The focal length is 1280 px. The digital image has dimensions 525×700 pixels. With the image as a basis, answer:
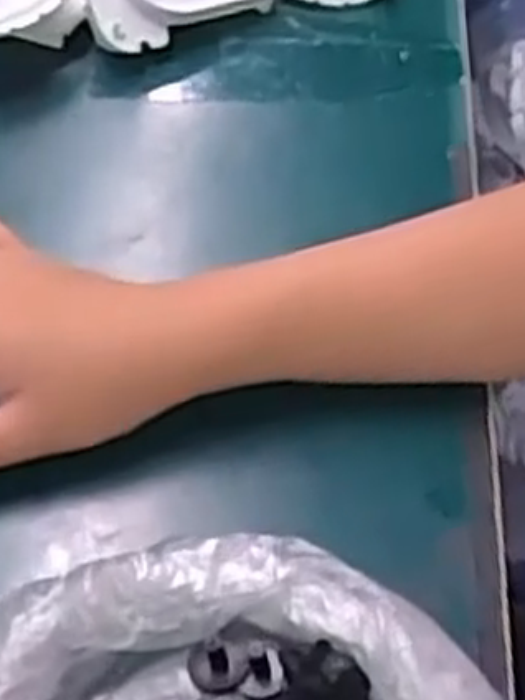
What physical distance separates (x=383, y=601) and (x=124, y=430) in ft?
0.375

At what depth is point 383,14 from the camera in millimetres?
606

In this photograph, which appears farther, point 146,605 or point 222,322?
point 222,322

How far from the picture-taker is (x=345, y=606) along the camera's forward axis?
0.404 metres

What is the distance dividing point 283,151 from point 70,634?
0.833 feet

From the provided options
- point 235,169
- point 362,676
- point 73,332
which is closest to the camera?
point 362,676

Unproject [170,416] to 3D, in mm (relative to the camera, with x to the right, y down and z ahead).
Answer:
(-33, 24, 461)

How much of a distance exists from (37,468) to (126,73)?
21.7 centimetres

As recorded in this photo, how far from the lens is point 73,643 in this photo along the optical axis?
400 mm

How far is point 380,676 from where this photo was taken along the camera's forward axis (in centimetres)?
39.3

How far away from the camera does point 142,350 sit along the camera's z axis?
17.72 inches

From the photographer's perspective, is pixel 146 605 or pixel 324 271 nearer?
pixel 146 605

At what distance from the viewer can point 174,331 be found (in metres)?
0.453

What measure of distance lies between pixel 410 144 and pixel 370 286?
133 mm

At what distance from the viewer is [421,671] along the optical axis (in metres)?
0.396

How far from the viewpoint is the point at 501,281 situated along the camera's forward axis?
456 millimetres

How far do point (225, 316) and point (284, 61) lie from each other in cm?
18.5

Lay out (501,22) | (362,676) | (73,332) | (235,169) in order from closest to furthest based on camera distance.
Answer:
(362,676) < (73,332) < (235,169) < (501,22)

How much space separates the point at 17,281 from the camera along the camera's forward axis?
1.501ft

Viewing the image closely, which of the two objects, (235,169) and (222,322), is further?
(235,169)

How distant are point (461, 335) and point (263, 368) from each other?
0.073 m

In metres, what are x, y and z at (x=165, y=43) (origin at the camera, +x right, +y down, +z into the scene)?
(-0.045, -0.142, 0.590)

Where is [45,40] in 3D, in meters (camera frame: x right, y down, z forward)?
(-0.100, -0.142, 0.585)
